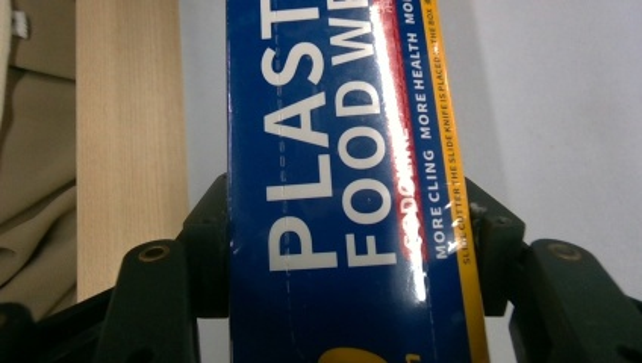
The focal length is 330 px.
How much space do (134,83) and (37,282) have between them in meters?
0.12

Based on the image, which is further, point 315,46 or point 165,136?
point 165,136

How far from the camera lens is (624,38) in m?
0.17

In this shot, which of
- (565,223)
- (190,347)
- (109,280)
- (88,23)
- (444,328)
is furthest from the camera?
(88,23)

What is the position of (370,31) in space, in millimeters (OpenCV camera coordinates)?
(13, -39, 84)

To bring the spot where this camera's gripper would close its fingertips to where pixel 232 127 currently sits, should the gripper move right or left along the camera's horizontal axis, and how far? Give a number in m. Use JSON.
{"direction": "left", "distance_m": 0.031}

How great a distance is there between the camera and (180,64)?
0.19 m

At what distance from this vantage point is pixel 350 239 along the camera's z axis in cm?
7.4

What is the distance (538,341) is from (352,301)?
3.7cm

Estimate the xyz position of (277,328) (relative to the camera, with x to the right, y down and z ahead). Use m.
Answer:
(-0.009, 0.032, 0.071)

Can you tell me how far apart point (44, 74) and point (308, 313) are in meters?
0.22

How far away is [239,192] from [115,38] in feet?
0.59

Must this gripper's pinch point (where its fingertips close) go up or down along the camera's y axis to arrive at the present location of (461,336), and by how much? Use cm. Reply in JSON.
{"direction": "down", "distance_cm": 2.5}

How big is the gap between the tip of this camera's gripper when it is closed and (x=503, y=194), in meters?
0.09

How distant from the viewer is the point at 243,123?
0.265 ft

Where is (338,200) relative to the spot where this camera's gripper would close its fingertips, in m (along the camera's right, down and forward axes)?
(-0.005, -0.004, -0.036)

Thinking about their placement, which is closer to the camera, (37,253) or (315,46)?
(315,46)

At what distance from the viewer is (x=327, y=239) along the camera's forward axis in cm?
7.4

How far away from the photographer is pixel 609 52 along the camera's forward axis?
6.49 inches

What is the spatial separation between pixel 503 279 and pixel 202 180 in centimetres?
13.9

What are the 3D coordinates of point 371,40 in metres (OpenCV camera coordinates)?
(0.013, -0.036, 0.084)

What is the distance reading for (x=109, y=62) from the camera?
19.4 cm

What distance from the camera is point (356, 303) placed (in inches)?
2.79

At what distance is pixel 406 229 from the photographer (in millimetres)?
74

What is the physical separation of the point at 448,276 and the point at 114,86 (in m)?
0.20

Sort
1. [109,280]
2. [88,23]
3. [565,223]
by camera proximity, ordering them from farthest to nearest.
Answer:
[88,23], [109,280], [565,223]

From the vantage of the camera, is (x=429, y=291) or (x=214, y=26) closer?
(x=429, y=291)
